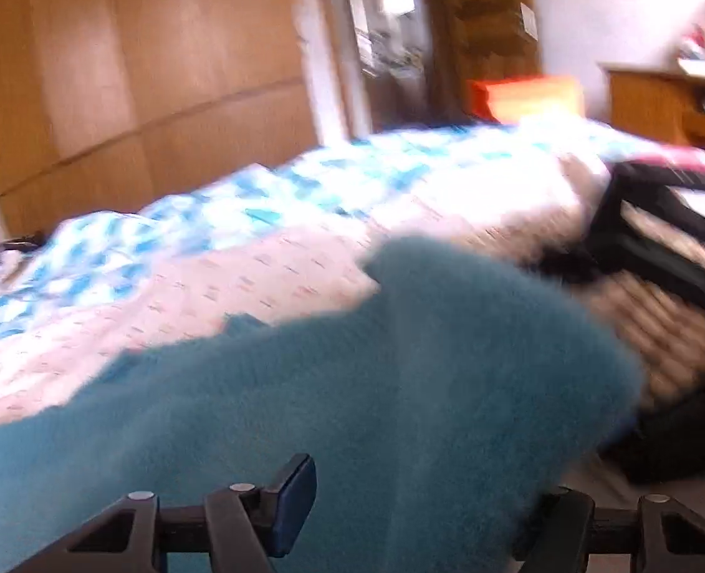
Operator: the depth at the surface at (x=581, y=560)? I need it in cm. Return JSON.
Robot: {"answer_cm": 6.1}
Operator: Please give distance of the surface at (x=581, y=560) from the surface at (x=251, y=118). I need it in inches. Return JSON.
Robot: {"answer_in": 88.8}
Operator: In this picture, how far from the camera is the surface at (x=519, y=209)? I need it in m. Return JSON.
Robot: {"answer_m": 0.522}
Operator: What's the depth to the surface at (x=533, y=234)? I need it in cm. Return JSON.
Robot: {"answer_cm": 34.1}
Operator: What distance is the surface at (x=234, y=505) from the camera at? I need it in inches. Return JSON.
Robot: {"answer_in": 3.5}
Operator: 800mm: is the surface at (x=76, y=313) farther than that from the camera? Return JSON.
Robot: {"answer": false}
